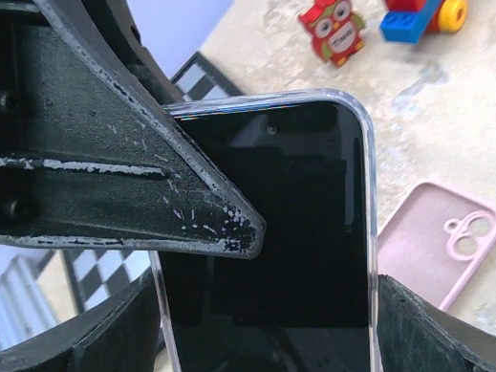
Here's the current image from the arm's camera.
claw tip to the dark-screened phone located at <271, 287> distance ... 1.7 centimeters
